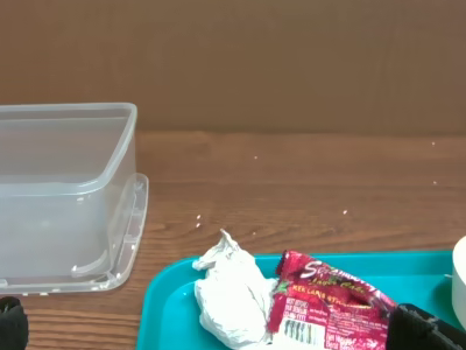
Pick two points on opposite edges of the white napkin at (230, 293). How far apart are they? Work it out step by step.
Physical size: about 7.2 cm
Opposite edges: (194, 261), (266, 326)
Size in pixels = sqrt((266 - 194)^2 + (326 - 261)^2) = 97 px
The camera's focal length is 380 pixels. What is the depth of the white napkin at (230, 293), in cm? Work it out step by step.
Distance from the camera = focal length * physical size / size in pixels = 380 * 7.2 / 97 = 28.2 cm
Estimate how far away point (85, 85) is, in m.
0.601
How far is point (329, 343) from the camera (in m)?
0.258
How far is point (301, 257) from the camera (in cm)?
25.8
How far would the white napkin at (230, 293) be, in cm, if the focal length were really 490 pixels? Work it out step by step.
Distance from the camera = focal length * physical size / size in pixels = 490 * 7.2 / 97 = 36.4 cm
